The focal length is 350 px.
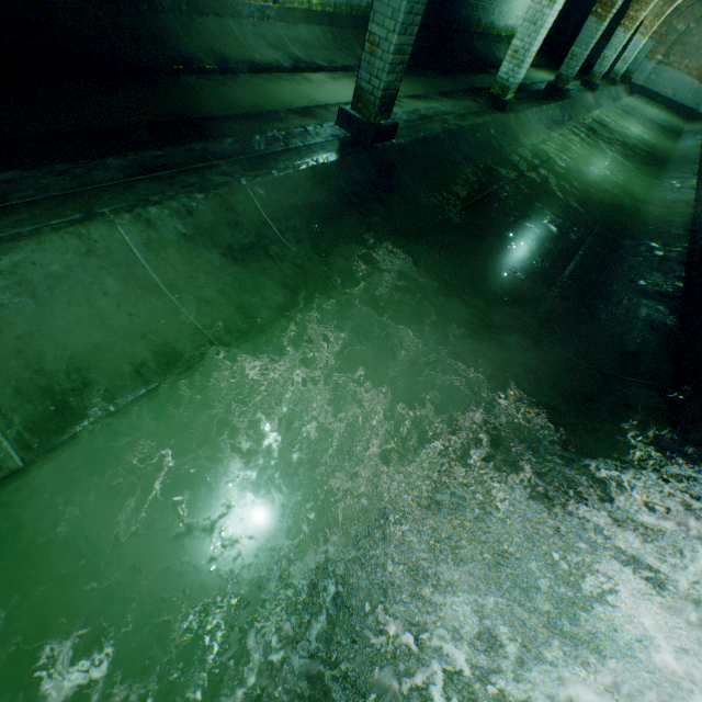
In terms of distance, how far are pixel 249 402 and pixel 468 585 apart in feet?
5.89

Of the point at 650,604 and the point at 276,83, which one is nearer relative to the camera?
the point at 650,604

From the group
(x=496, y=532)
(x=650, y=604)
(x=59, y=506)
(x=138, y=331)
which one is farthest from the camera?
(x=138, y=331)

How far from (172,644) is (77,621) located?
45cm

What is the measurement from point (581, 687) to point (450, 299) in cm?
313

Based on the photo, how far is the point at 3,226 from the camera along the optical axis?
235 centimetres

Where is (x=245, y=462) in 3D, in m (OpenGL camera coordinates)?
(-0.69, -0.72, -2.28)

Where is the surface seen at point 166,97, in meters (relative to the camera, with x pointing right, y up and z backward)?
(-2.75, 3.78, -5.22)

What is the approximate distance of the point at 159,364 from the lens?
2.41 meters

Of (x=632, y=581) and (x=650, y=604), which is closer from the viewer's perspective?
(x=650, y=604)

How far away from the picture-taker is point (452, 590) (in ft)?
6.48

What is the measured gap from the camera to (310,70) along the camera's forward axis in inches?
303

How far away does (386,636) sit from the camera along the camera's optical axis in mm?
1791

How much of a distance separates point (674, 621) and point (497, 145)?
311 inches

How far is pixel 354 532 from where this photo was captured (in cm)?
219

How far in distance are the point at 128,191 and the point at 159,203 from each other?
10.7 inches

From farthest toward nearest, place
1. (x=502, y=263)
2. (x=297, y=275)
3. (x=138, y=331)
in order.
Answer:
(x=502, y=263) → (x=297, y=275) → (x=138, y=331)

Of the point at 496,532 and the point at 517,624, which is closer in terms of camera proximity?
the point at 517,624

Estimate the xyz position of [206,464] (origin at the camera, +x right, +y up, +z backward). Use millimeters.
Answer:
(-910, -716, -2215)

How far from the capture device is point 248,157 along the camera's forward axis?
12.3 ft

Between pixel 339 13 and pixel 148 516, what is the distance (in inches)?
470

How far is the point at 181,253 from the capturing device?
291cm

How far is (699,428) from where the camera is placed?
2.61 meters
